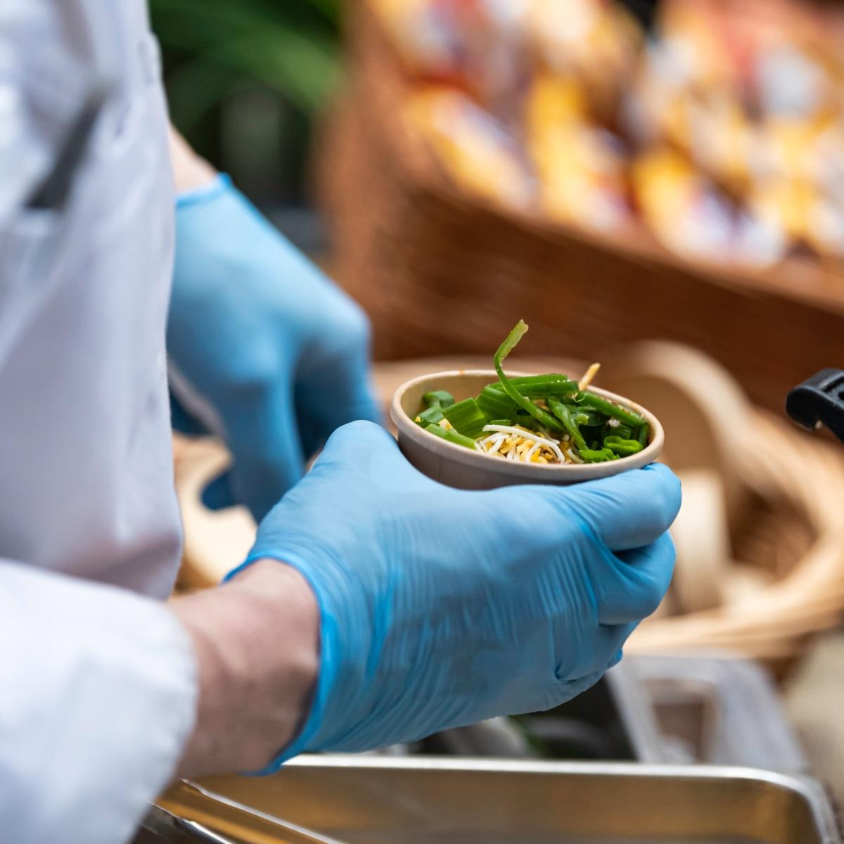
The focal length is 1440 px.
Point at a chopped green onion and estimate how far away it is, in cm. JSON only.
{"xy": [510, 387], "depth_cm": 50.7}
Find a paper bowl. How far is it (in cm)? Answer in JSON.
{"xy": [484, 465], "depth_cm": 49.5}
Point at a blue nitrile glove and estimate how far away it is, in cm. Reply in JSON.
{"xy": [463, 587], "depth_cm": 50.4}
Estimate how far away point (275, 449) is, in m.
0.730
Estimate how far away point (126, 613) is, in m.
0.453
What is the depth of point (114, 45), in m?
0.475
